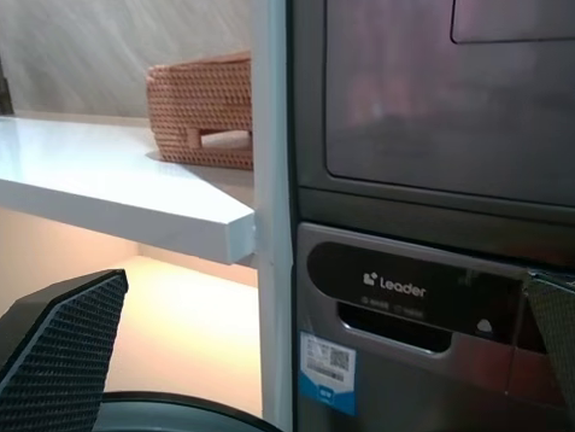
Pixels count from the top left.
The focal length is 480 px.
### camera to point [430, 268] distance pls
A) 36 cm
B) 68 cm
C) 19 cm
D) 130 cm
A) 36 cm

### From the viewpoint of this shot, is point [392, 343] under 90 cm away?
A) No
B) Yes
B) Yes

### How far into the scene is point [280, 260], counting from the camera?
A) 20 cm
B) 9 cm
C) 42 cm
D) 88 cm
C) 42 cm

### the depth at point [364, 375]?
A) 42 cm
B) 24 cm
A) 42 cm

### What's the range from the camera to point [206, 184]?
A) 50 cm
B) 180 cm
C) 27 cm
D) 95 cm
A) 50 cm

